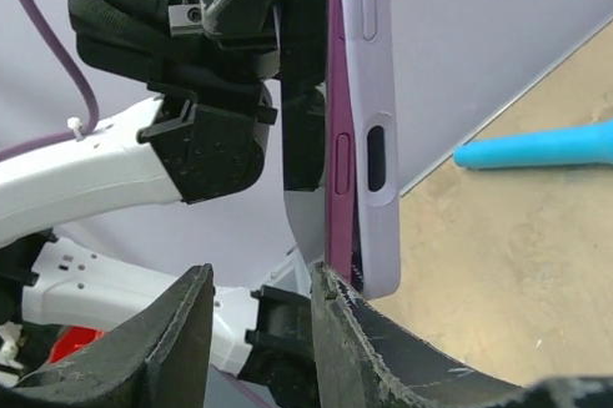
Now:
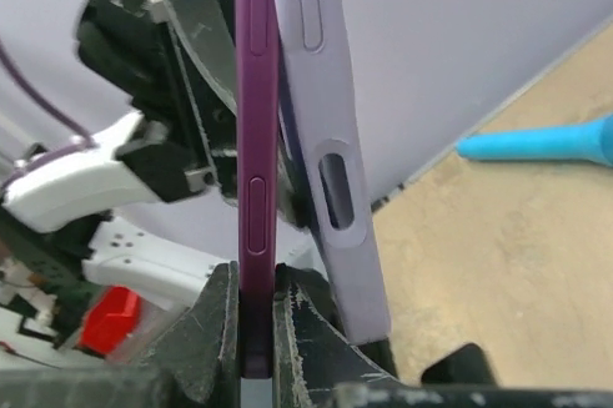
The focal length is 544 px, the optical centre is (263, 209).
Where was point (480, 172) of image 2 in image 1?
[480, 182]
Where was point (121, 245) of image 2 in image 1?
[71, 268]
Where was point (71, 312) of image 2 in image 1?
[39, 343]
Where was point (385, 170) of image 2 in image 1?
hidden
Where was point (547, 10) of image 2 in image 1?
[545, 6]
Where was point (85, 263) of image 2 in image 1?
[26, 291]
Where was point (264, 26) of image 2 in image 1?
moved
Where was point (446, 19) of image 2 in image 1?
[437, 16]
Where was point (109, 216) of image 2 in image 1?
[53, 236]
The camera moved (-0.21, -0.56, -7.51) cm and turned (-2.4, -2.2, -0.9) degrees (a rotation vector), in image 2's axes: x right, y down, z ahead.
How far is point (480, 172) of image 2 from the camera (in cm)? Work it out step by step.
In image 1: (480, 182)
Lens distortion: small
Corrected for the turn = (480, 182) rotated by (2.4, 2.2, 0.9) degrees = (506, 162)
Shift in x = 506 - 480 = 26 px
Pixels from centre = 506 - 263 = 243 px
Depth = (focal length × move right - pixels from centre × move ahead) / shift = (544 × (-0.21) - 243 × (-7.51)) / 26 = (-114.24 - (-1824.93)) / 26 = 1710.69 / 26 = 65.8 cm
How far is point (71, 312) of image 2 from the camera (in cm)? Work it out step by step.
In image 1: (39, 343)
Lens distortion: small
Corrected for the turn = (39, 343) rotated by (2.4, 2.2, 0.9) degrees = (63, 314)
Shift in x = 63 - 71 = -8 px, too small to triangulate
Depth ≈ 170.9 cm
